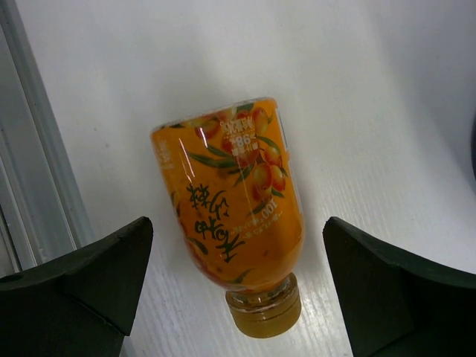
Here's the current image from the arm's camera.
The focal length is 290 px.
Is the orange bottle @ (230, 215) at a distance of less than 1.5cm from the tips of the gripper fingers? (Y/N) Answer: N
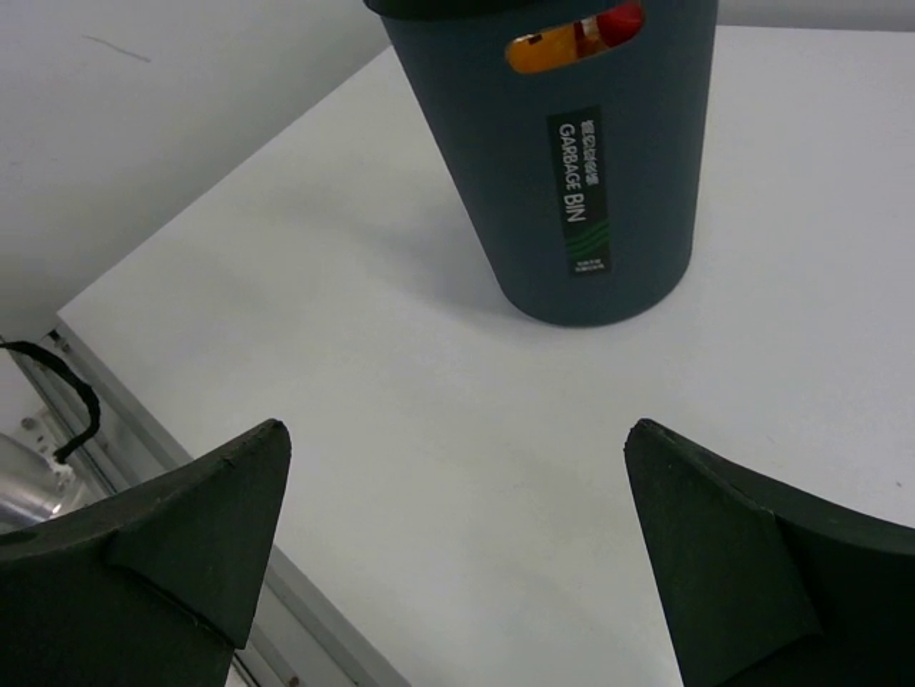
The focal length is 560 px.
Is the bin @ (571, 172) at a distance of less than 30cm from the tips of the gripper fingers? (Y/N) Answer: Y
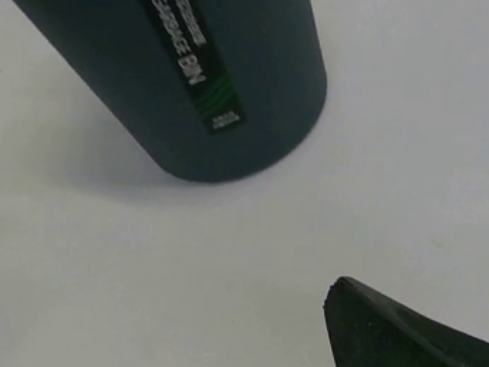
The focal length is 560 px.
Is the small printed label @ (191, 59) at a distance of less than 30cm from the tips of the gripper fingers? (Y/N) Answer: Y
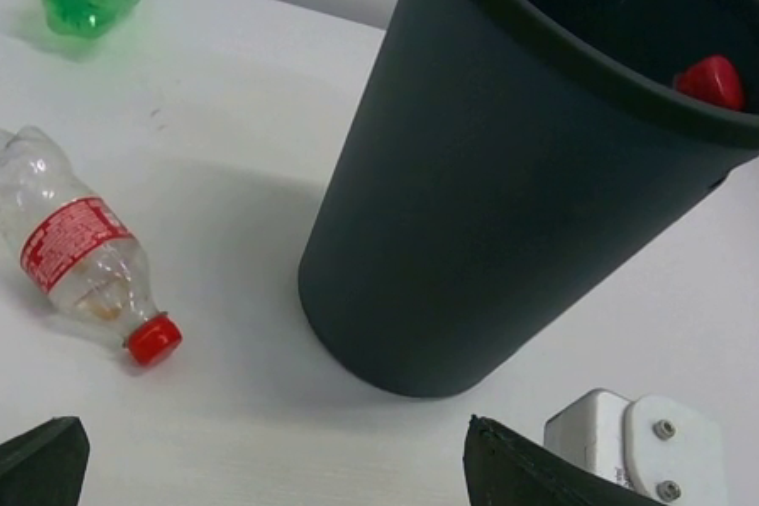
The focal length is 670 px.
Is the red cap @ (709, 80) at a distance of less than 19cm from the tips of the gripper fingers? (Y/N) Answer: N
